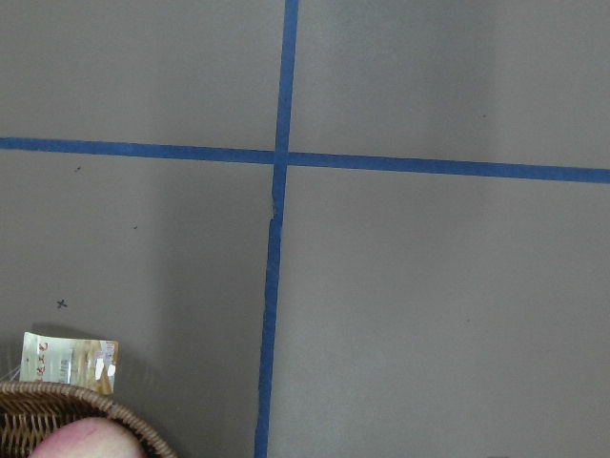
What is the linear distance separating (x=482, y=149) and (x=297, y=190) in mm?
138

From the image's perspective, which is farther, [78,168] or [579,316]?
[78,168]

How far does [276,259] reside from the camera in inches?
13.14

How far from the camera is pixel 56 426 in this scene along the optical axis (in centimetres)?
33.3

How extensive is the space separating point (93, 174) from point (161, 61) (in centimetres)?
10.2

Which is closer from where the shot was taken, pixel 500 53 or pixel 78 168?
pixel 500 53

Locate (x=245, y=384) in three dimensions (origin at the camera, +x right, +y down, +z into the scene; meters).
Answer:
(-0.046, 0.119, 0.336)

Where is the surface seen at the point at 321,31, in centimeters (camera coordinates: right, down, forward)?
(1.2, -14.6, 32.9)

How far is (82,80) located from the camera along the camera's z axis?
34.4 cm

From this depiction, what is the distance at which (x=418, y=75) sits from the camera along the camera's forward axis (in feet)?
1.064

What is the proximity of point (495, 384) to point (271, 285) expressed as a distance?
180 millimetres

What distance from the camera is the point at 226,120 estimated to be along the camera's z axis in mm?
336

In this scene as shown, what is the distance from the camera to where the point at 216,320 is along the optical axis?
0.338 m

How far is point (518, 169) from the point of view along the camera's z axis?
32.0 centimetres

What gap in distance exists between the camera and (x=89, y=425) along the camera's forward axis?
297 mm

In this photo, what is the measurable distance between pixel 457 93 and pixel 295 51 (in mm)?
124

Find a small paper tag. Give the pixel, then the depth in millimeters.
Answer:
(70, 360), 338 millimeters
